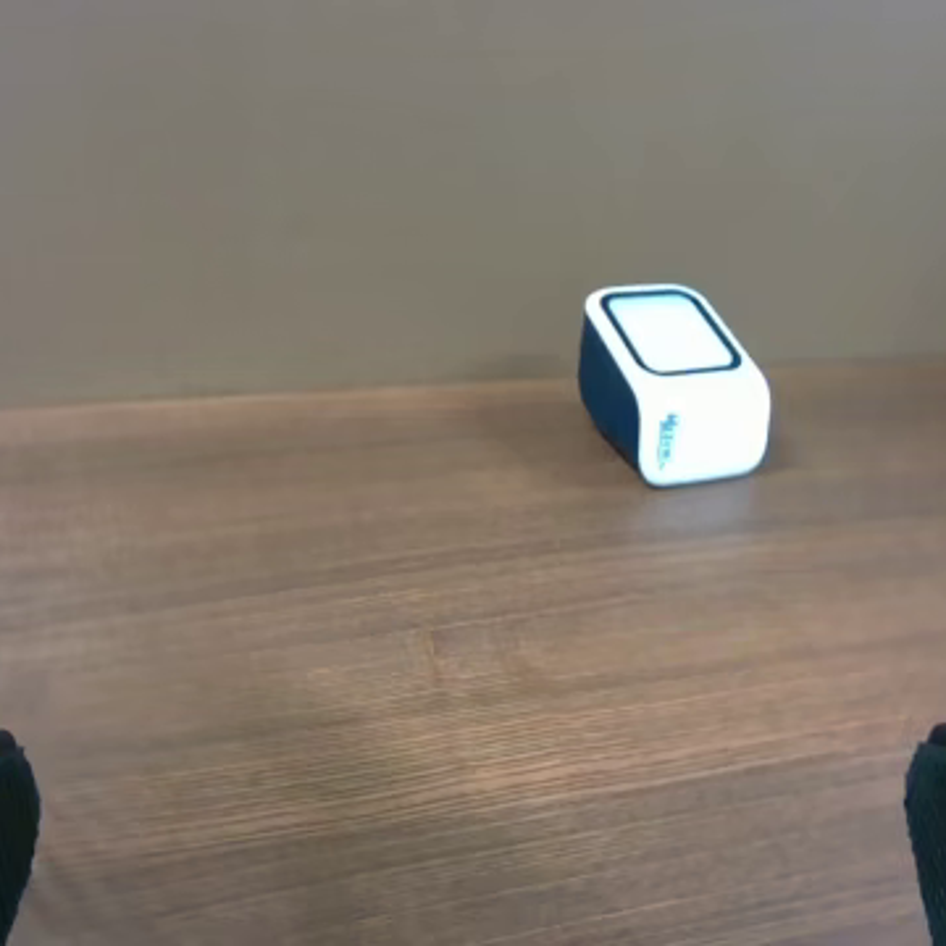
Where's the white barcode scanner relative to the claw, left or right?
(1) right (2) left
1
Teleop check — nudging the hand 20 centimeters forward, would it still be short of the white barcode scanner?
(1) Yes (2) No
1
